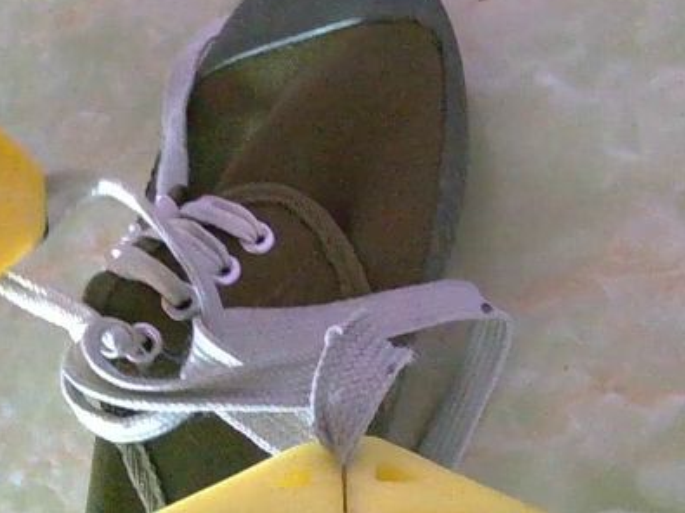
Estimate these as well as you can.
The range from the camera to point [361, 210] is 16.4 centimeters.
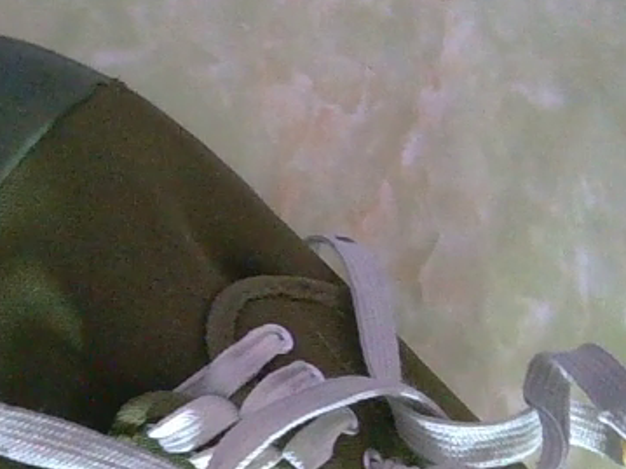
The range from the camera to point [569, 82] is 30.0 centimeters.
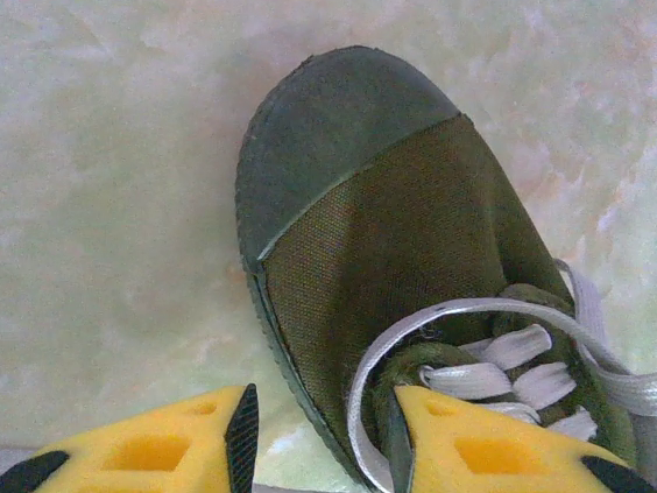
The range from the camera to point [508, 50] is 21.1 centimeters.
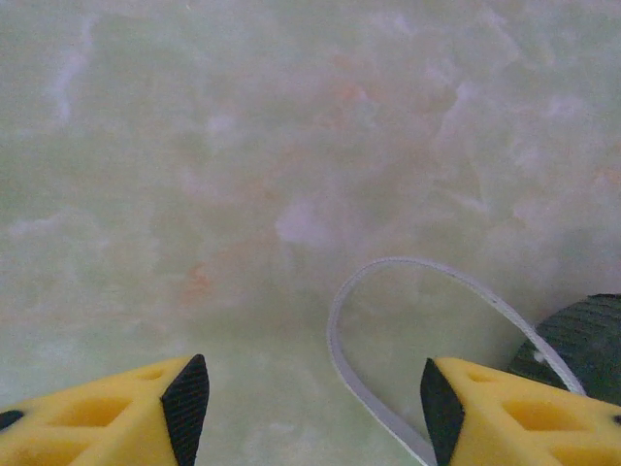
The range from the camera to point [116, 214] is 13.3 centimeters.
